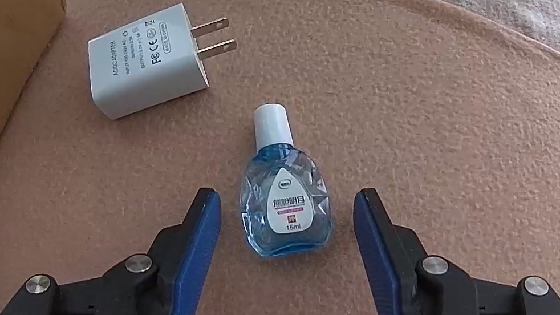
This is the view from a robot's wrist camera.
Query: Quick one: tapping the white charger to move it farther from the small sanitizer bottle seen at (285, 208). left or right side, as seen in the image?
Result: Right.
Query: Suppose the white charger and a cup placed at the exact middle of the image trade positions. Which way does the white charger travel, left or right?
Result: Right.
